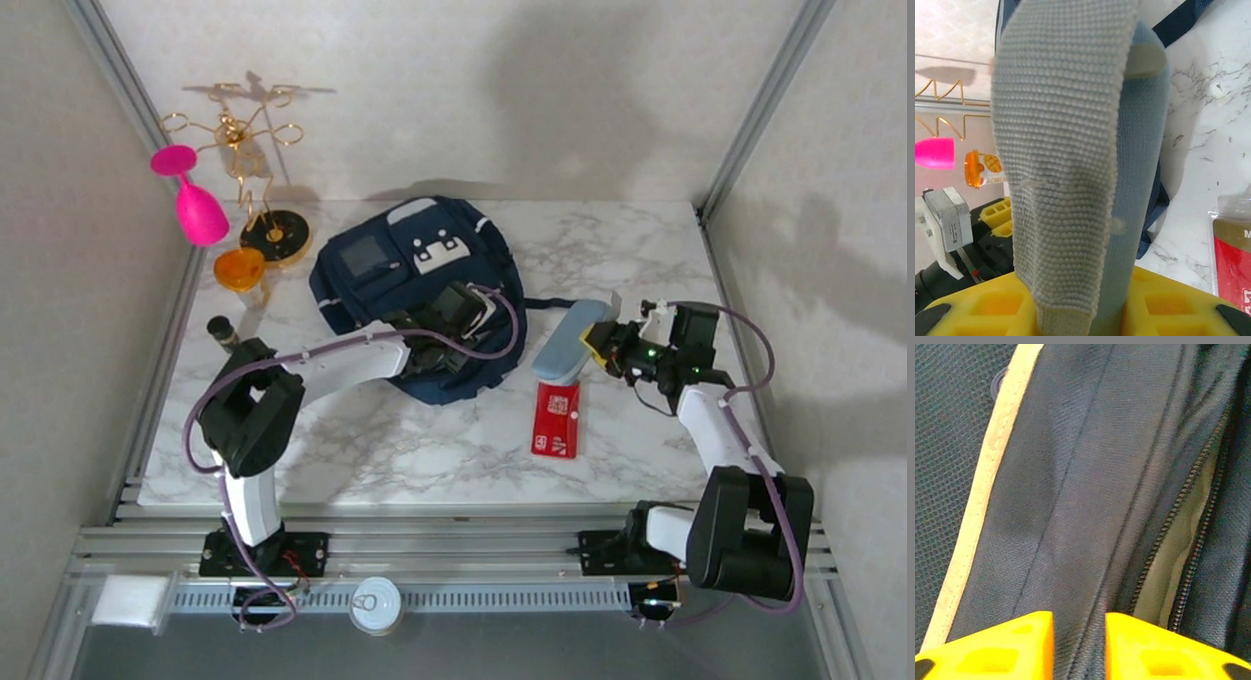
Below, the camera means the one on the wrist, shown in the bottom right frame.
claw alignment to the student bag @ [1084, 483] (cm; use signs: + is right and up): (0, 4)
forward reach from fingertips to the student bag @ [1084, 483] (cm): 3
